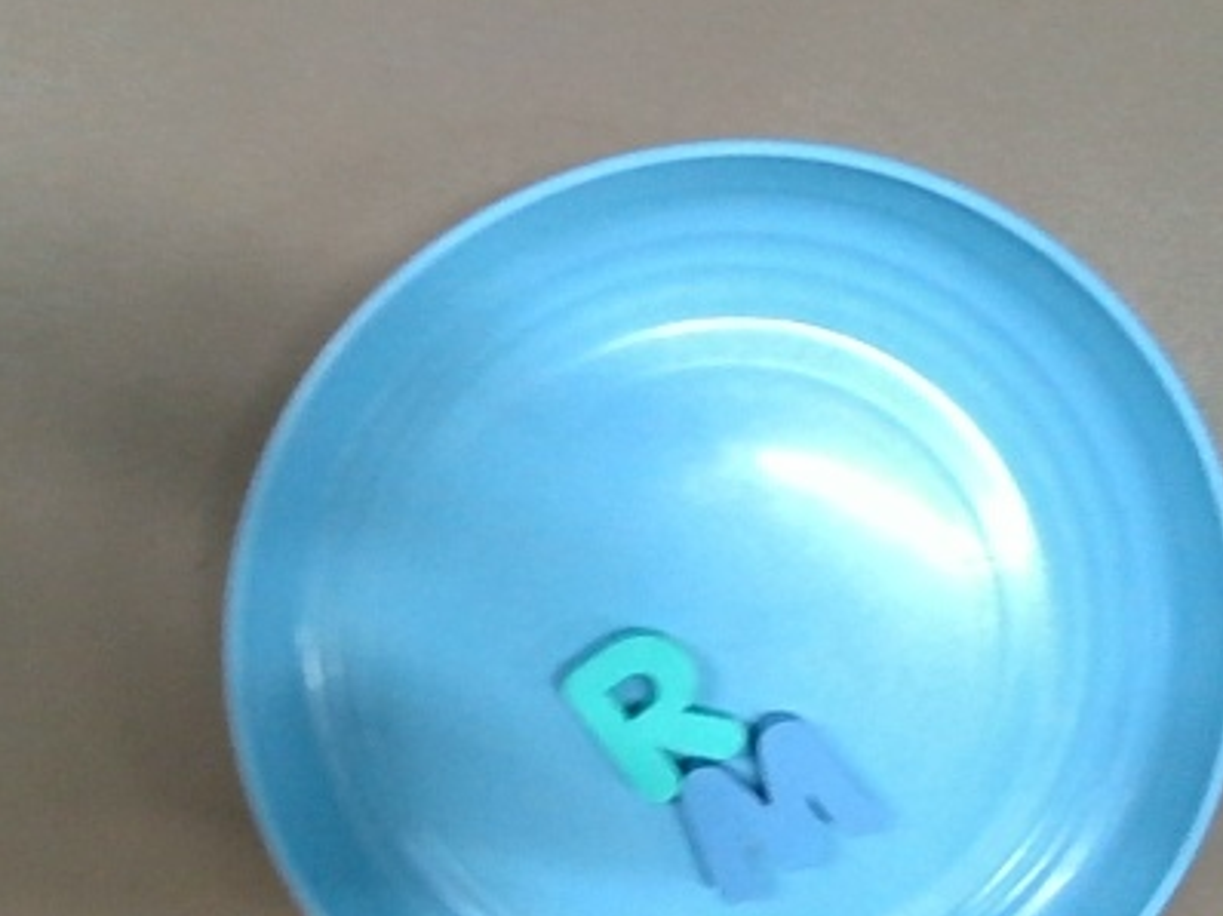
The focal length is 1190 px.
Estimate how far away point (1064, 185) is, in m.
0.24
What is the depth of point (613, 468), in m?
0.24
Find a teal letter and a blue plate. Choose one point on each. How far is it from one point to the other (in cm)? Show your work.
Teal letter: at (628, 687), depth ≈ 24.5 cm
Blue plate: at (739, 622), depth ≈ 24.6 cm
Offset across the image ≈ 2.6 cm
Depth offset = 24.6 − 24.5 = 0.1 cm
Distance = √(offset across the image² + depth offset²) = √(2.6² + 0.1²) = 2.6 cm
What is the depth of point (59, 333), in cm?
24.1
